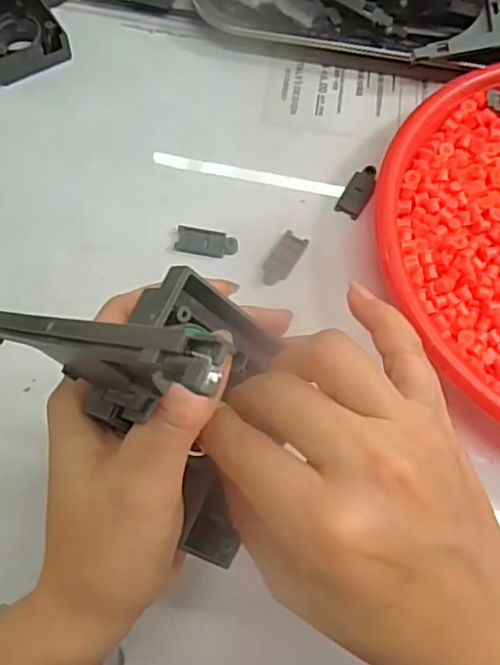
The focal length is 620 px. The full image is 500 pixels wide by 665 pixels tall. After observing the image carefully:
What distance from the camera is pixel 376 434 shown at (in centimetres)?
18.2

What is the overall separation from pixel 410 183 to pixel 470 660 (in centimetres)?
25.6

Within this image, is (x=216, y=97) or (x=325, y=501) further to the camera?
(x=216, y=97)

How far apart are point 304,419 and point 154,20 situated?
34.5cm

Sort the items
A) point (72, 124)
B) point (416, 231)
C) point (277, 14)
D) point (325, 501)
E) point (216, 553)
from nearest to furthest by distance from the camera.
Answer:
1. point (325, 501)
2. point (216, 553)
3. point (416, 231)
4. point (72, 124)
5. point (277, 14)

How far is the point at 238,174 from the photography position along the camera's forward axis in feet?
1.255

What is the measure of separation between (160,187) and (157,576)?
245mm

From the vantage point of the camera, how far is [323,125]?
1.304 ft

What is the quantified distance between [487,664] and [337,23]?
0.373 meters

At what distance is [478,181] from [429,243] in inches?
2.16

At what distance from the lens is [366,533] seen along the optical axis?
0.548ft

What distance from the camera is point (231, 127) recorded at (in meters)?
0.395

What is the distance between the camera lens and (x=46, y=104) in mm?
389

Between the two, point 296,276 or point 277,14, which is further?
point 277,14

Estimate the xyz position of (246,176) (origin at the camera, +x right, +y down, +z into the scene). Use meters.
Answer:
(-0.003, -0.098, 0.383)

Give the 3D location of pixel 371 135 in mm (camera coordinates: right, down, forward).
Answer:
(77, -126, 393)

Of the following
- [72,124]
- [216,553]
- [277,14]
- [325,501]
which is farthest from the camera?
[277,14]

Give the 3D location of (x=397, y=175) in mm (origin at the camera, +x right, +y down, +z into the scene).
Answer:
(84, -90, 354)

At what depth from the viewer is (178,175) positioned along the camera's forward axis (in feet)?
1.245

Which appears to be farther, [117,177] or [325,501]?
[117,177]

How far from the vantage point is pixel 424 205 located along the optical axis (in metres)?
0.355

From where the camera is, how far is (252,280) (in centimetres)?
35.3

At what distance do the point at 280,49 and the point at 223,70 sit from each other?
0.138 feet
